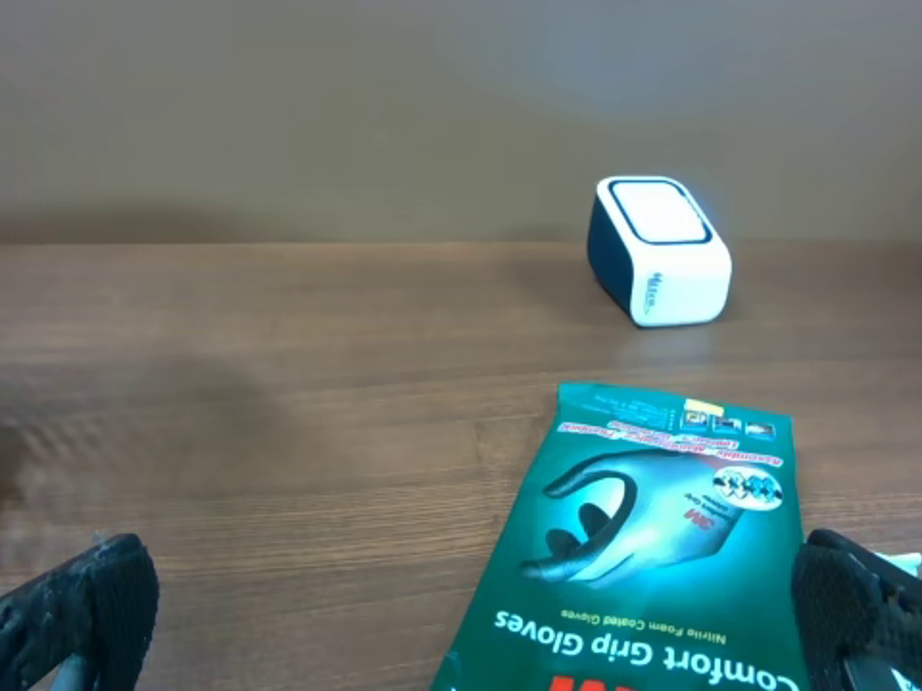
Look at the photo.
Who is nearer to the camera, the white barcode scanner @ 657,250 or the green glove pack @ 632,601?
Answer: The green glove pack
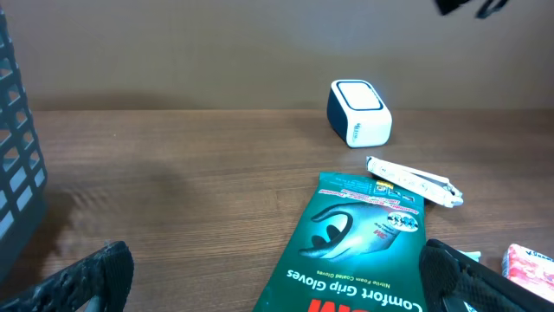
Who is nearer to the camera, the packet @ 347,271 or the white barcode scanner @ 358,113?
Answer: The packet
